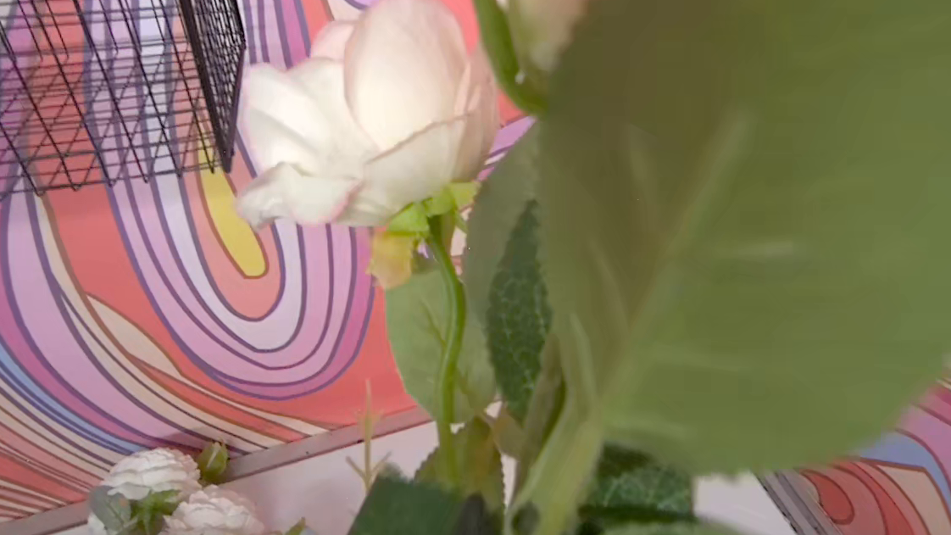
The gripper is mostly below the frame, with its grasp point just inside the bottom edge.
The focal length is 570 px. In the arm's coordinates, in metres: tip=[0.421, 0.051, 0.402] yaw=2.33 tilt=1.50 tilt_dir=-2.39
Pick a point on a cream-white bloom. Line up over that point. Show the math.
Cream-white bloom: pixel (218, 517)
Spot straight below the gripper: (509, 521)
Error right in the picture ≈ -0.228 m
Error up in the picture ≈ 0.206 m
Picture right, in the arm's axes = (cos(yaw), sin(yaw)) = (cos(2.33), sin(2.33)) = (-0.688, 0.725)
Picture up, in the arm's axes = (-sin(yaw), cos(yaw)) = (-0.725, -0.688)
Move = error right · picture right + error up · picture up = -0.228 · (-0.688, 0.725) + 0.206 · (-0.725, -0.688) = (0.008, -0.307) m
Target = tip + move = (0.421, 0.051) + (0.008, -0.307) = (0.429, -0.256) m
Distance to move = √(0.008² + (-0.307)²) = 0.307 m
Already lined up (within 0.02 m)? 0.307 ≥ 0.02, so no
